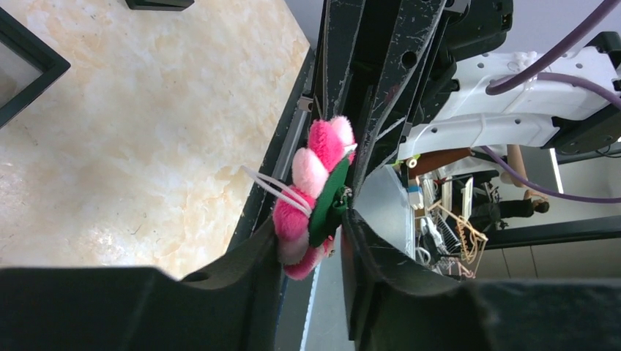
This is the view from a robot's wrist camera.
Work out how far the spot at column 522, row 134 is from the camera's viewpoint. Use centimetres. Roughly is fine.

39 cm

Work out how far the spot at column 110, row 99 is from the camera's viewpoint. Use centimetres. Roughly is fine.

26 cm

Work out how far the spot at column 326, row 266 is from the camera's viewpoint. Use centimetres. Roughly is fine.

48 cm

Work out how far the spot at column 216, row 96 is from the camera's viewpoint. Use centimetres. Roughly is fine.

37 cm

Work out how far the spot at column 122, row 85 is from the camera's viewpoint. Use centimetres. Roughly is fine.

27 cm

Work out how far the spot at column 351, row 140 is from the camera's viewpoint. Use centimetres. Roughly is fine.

14 cm

